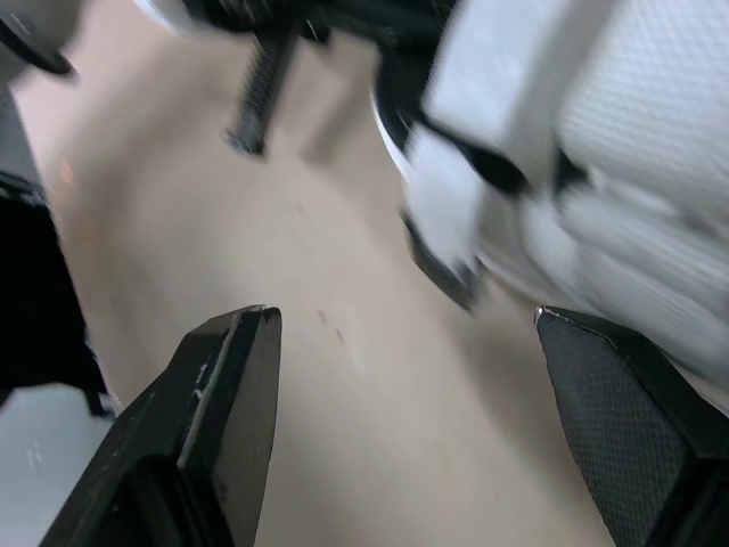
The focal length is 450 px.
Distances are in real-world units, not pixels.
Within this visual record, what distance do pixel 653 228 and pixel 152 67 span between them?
263 millimetres

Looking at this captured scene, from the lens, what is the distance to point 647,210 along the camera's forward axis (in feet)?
0.212

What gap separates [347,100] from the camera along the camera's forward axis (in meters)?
0.176

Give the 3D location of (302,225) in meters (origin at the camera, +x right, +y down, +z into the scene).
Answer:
(-0.024, -0.020, 0.173)

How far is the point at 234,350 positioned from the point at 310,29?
0.392 ft

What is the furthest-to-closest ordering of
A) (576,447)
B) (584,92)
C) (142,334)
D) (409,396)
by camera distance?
1. (142,334)
2. (409,396)
3. (576,447)
4. (584,92)

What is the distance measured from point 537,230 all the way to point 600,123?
26mm

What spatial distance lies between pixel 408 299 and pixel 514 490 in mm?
62

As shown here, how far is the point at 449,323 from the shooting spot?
0.450 ft

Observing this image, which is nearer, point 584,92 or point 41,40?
point 584,92

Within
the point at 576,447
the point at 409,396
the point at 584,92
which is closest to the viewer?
the point at 584,92

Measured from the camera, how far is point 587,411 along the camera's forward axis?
0.079 m

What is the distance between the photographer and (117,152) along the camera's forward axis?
0.794 ft

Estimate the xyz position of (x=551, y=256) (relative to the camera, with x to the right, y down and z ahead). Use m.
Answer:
(0.035, -0.004, 0.085)

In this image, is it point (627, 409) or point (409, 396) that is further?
point (409, 396)

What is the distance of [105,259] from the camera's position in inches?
8.92

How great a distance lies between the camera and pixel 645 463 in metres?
0.064

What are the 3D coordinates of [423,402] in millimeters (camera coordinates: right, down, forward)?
(18, 38, 136)

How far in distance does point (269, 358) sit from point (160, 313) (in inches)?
5.29

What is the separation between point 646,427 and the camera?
0.207ft

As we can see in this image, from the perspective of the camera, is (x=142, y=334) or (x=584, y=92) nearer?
(x=584, y=92)

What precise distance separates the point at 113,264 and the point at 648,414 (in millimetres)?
232

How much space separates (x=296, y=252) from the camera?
0.172 meters
